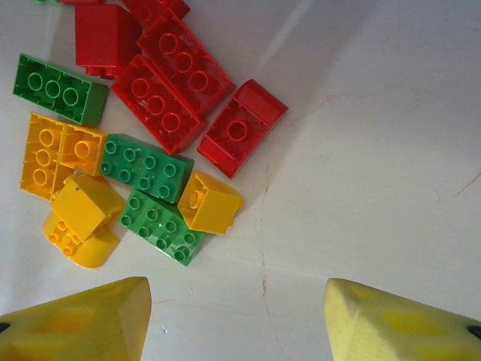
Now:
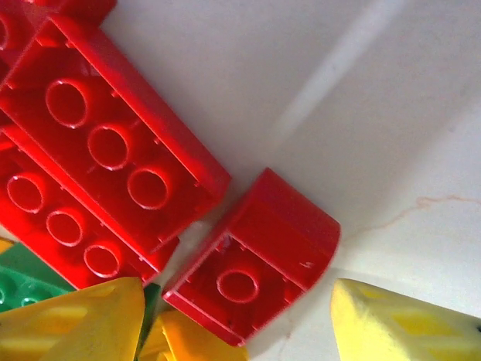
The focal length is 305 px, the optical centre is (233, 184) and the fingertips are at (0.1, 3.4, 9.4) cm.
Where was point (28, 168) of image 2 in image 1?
[144, 74]
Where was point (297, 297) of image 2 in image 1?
[265, 132]
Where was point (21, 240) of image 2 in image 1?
[133, 112]
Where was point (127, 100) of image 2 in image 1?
[194, 39]
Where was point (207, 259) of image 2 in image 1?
[222, 113]
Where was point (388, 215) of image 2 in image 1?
[313, 106]
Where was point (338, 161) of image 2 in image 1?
[286, 76]
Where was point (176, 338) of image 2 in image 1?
[203, 177]
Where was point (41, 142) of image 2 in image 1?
[154, 61]
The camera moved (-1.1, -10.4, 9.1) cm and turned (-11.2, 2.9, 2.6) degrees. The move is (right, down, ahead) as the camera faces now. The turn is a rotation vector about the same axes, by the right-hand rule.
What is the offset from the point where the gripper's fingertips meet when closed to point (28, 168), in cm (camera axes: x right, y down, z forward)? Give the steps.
In image 1: (144, 74)
Lens distortion: small
Without the rotation = (144, 74) rotated by (11.2, -2.9, -2.6) degrees = (110, 3)
Parallax in y = 3 - 168 = -165 px
Pixels from centre = 3 - 184 = -181 px
Depth = (focal length * move down - pixels from centre * move ahead) / parallax = (305 * (-10.4) - (-181) * 9.1) / (-165) = (-3172 - (-1647.1)) / (-165) = -1524.9 / (-165) = 9.2 cm
Right of the camera = (x - centre x) * depth / focal length = (28 - 233) * 9.2 / 305 = -6.2 cm
Down from the camera = (y - centre y) * depth / focal length = (168 - 184) * 9.2 / 305 = -0.5 cm
Offset = (right, down, depth) - fingertips = (-6.2, -0.5, 9.2) - (0.1, 3.4, 9.4) = (-6.3, -3.9, -0.2) cm
Between the fingers? no
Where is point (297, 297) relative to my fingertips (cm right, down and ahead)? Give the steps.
In image 1: (265, 132)
Lens distortion: small
Without the rotation = (265, 132) rotated by (11.2, -2.9, -2.6) degrees = (247, 67)
Parallax in y = 67 - 297 = -230 px
Pixels from centre = 67 - 184 = -117 px
Depth = (focal length * move down - pixels from centre * move ahead) / parallax = (305 * (-10.4) - (-117) * 9.1) / (-230) = (-3172 - (-1064.7)) / (-230) = -2107.3 / (-230) = 9.2 cm
Right of the camera = (x - centre x) * depth / focal length = (297 - 233) * 9.2 / 305 = 1.9 cm
Down from the camera = (y - centre y) * depth / focal length = (297 - 184) * 9.2 / 305 = 3.4 cm
Offset = (right, down, depth) - fingertips = (1.9, 3.4, 9.2) - (0.1, 3.4, 9.4) = (1.8, 0.0, -0.2) cm
Between the fingers? yes
